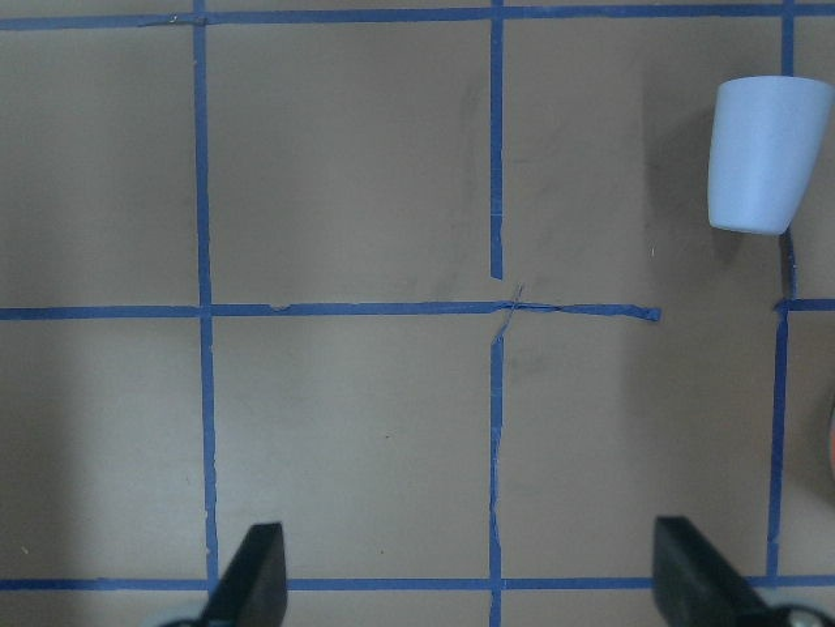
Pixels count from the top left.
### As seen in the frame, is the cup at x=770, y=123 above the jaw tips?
Yes.

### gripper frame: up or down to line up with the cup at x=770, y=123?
It's up.

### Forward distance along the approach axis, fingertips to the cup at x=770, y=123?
Close to 288 millimetres.

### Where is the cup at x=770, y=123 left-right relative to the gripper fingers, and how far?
Estimate: 233 millimetres to the right.

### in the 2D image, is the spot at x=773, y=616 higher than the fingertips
No.

